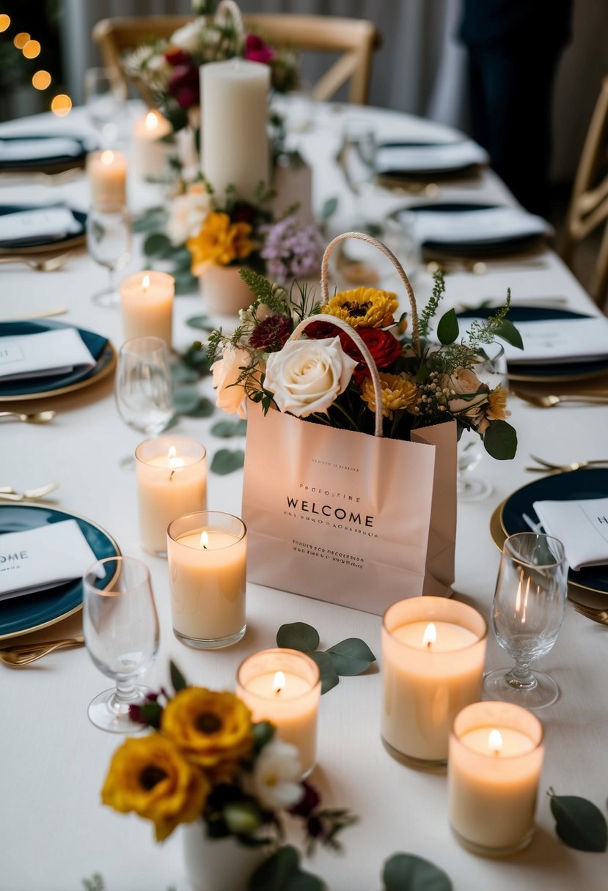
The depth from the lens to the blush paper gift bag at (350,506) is 1.41 m.
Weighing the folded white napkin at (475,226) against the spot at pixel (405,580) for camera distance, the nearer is the spot at pixel (405,580).
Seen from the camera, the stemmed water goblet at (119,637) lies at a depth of 1.24 m.
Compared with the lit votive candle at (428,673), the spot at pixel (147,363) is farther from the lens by 0.41 m.
